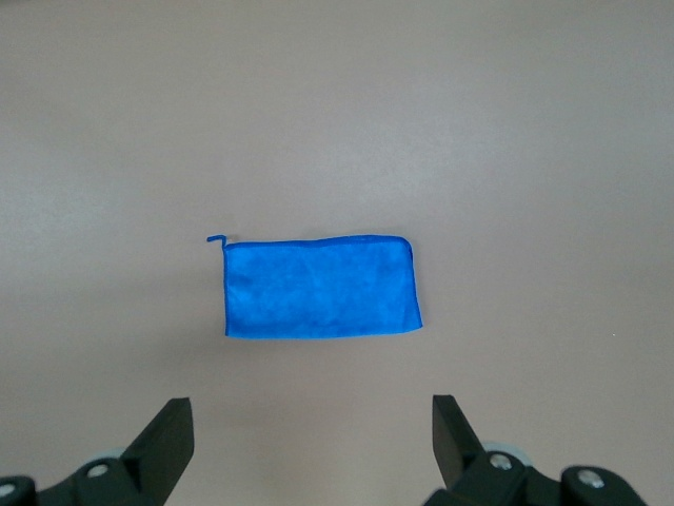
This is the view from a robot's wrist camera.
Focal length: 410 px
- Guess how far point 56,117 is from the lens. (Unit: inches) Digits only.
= 23.6
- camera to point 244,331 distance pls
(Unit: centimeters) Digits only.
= 63.1
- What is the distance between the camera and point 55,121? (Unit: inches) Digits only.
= 23.7
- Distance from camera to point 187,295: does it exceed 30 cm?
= yes
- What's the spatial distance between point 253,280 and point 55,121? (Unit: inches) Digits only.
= 14.8
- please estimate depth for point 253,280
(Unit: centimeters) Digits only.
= 62.6
